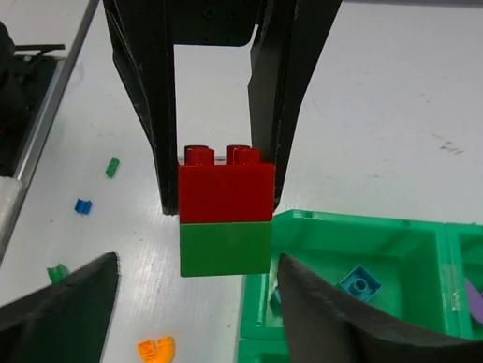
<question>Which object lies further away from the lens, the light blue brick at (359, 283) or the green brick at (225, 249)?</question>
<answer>light blue brick</answer>
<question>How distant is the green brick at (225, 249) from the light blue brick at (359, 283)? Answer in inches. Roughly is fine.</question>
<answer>12</answer>
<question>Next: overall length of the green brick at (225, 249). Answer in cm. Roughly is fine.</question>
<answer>3</answer>
